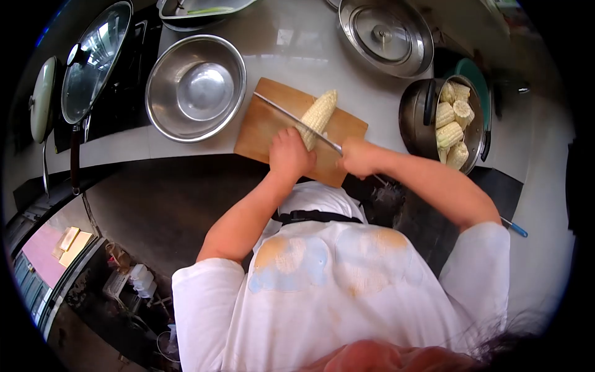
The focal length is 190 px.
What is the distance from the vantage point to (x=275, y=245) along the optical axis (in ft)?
0.787

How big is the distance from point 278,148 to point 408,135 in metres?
0.378

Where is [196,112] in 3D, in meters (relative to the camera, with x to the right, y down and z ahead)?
(-0.237, -0.185, 0.406)

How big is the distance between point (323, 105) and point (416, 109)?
0.261 meters

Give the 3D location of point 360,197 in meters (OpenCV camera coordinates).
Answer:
(0.560, 0.087, 1.457)

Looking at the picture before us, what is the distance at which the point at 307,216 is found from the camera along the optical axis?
36.8 cm

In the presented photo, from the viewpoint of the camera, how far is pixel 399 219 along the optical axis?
5.252 feet

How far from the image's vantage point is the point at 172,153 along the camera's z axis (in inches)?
17.67

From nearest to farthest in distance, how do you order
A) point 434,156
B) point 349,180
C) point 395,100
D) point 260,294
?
point 260,294
point 434,156
point 395,100
point 349,180

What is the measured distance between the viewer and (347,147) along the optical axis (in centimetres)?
32.9

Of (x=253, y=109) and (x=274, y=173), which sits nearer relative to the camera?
(x=274, y=173)

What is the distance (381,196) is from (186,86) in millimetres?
1509

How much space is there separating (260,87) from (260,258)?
368mm

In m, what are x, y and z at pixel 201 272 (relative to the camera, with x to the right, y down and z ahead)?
(-0.128, 0.122, 0.230)

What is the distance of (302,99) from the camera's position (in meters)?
0.426

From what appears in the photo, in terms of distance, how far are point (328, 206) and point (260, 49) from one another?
0.481 m

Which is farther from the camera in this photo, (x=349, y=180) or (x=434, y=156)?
(x=349, y=180)

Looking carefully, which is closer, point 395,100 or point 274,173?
point 274,173

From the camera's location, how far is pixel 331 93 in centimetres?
39.3

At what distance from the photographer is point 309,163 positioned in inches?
15.70

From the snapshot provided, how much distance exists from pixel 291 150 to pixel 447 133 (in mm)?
395

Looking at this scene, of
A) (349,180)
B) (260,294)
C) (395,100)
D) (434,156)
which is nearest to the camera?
(260,294)

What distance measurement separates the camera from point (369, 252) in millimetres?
220
